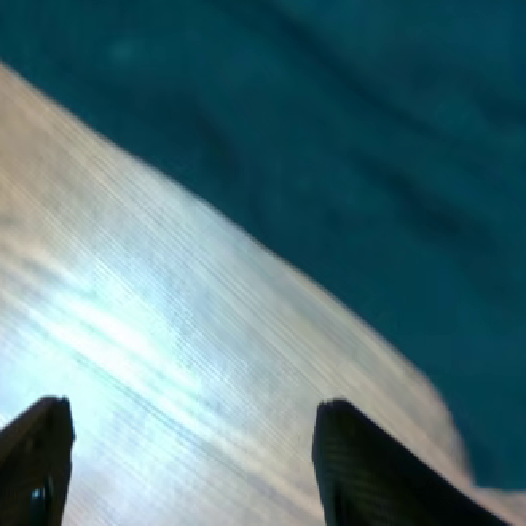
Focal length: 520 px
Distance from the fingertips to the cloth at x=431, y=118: 0.23 m.
